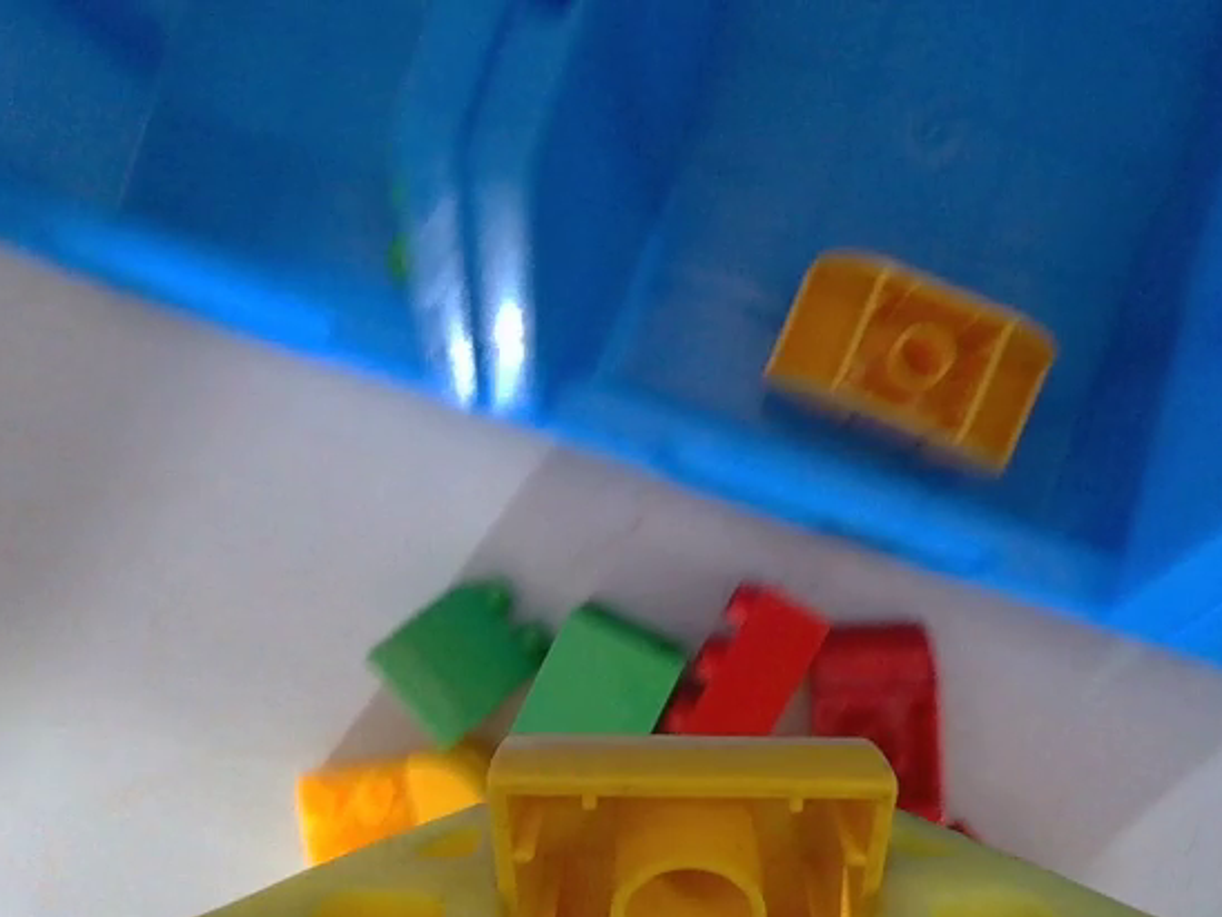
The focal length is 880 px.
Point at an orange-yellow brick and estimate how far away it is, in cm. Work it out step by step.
Pixel: (913, 360)
Edges: (792, 308), (1032, 405)
Size in the image = sqrt((1032 - 792)^2 + (405 - 308)^2) = 259 px
Physical size ≈ 6.0 cm
Depth = focal length * physical size / size in the image = 880 * 6.0 / 259 = 20.4 cm
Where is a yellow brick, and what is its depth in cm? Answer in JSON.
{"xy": [690, 857], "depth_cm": 7.2}
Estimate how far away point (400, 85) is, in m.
0.246
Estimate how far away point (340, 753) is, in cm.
25.3
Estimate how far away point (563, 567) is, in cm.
24.9
